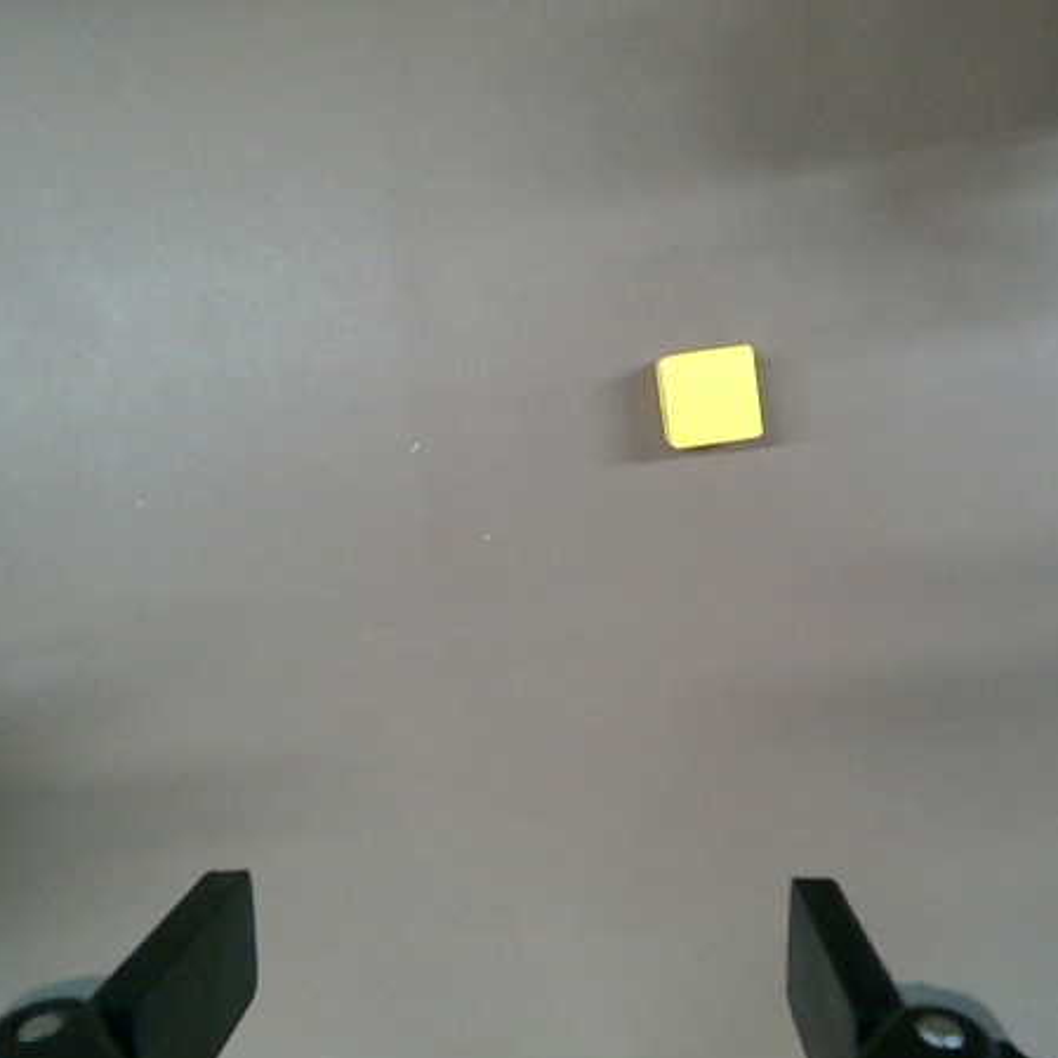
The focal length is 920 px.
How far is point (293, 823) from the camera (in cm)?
59.5
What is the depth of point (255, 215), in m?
0.520
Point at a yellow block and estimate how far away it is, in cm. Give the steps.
Pixel: (708, 387)
Edges: (660, 404), (758, 390)
Apparent span = sqrt((758 - 660)^2 + (404 - 390)^2) = 99 px
Physical span ≈ 5.2 cm
Distance from the camera = focal length * physical span / apparent span = 920 * 5.2 / 99 = 48.3 cm
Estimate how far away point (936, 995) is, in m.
0.642
